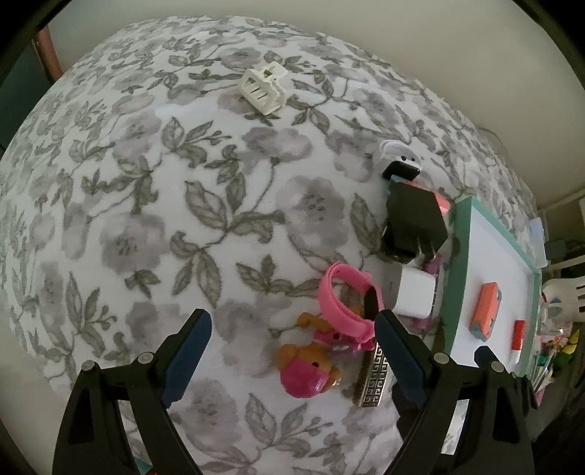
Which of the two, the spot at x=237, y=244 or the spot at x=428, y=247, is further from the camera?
The spot at x=237, y=244.
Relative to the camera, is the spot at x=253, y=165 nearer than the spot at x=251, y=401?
No.
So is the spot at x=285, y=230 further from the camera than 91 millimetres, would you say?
Yes.
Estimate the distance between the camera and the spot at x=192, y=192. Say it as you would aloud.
One hundred seventy-nine millimetres.
